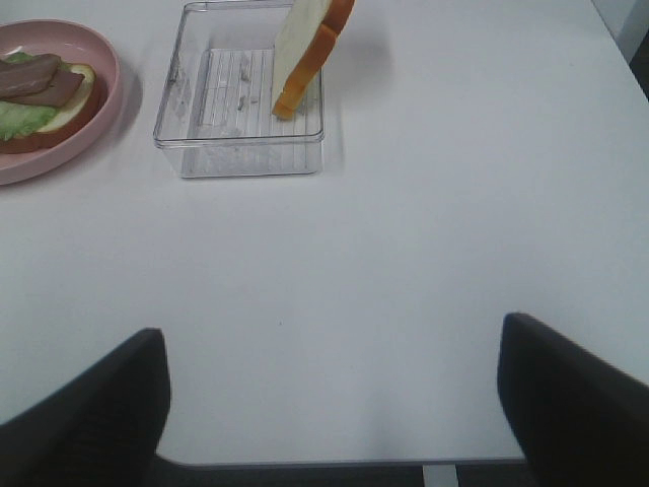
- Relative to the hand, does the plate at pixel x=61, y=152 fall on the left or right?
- Left.
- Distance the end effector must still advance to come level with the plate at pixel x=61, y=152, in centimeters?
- 32.1cm.
